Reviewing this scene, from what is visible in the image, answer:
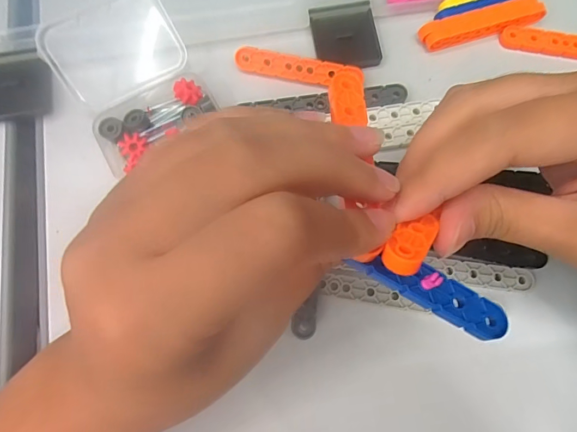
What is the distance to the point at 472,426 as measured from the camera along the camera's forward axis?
0.625 ft

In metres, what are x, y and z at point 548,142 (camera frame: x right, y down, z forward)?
(0.073, -0.021, 0.105)

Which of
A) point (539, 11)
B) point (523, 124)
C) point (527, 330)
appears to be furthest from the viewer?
point (539, 11)

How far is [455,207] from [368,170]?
3.4 centimetres

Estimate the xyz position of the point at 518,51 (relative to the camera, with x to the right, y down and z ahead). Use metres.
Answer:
(0.139, -0.100, 0.228)

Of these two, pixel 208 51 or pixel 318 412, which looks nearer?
pixel 318 412

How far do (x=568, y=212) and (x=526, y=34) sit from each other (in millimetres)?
157

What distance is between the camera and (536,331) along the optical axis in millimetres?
195

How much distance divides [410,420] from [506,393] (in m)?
0.05

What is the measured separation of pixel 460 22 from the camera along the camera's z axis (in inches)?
8.81

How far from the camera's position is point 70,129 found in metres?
0.24

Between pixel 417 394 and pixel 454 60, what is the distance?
19.2cm

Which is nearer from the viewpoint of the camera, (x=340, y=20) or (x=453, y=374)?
(x=453, y=374)

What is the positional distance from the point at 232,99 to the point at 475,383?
0.20 meters

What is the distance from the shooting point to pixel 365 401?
0.20 m

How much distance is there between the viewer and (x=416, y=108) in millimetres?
155

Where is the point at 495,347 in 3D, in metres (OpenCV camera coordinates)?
(0.107, 0.068, 0.195)

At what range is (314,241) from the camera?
9.0 cm

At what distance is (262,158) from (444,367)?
0.540 feet

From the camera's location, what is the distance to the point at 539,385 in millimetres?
190

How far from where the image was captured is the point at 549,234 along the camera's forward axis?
0.406 ft

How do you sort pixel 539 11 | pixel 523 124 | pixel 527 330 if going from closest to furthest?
pixel 523 124 < pixel 527 330 < pixel 539 11

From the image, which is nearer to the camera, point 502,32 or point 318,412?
point 318,412
